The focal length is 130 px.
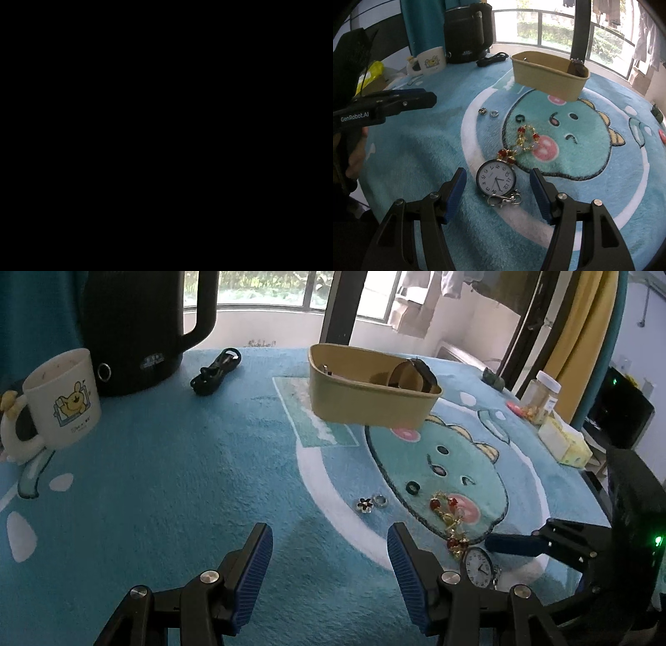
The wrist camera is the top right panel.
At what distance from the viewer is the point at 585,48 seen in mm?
332

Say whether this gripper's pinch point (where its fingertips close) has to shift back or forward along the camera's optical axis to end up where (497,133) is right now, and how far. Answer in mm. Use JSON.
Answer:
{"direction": "forward", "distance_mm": 36}

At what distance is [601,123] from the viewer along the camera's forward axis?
0.531ft

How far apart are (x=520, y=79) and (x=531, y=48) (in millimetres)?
1744

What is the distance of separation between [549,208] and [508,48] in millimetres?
2099

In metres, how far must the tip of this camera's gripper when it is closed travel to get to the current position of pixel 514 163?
0.02

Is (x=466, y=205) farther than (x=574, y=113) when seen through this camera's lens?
No

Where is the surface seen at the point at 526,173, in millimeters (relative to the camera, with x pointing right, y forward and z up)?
(29, 127, -37)

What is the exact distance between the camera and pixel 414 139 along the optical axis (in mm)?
167

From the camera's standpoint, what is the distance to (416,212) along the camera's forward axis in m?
0.06

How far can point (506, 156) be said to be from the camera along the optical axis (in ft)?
0.46

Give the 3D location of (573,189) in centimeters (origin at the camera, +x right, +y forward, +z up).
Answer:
(7.8, 10.9, -5.3)

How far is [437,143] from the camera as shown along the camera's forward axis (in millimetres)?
160

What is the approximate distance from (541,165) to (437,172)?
0.385ft

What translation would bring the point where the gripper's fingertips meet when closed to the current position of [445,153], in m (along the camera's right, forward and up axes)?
(-0.067, 0.020, 0.018)

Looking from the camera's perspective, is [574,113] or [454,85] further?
[454,85]

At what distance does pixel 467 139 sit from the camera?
6.39 inches

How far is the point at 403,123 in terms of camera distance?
0.19 meters

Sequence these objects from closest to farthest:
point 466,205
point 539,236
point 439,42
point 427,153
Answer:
point 539,236 < point 466,205 < point 427,153 < point 439,42

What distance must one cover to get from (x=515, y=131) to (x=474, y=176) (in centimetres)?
7.8

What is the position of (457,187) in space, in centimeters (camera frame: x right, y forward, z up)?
(-3.1, 9.0, -3.8)

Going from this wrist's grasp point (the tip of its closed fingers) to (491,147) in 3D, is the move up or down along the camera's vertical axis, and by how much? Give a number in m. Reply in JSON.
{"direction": "up", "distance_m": 0.025}

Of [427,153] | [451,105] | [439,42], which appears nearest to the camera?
[427,153]

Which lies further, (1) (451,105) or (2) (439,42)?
(2) (439,42)

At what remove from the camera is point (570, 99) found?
20.0 centimetres

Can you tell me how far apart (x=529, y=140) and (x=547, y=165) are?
3.8cm

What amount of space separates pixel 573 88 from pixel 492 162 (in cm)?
18.1
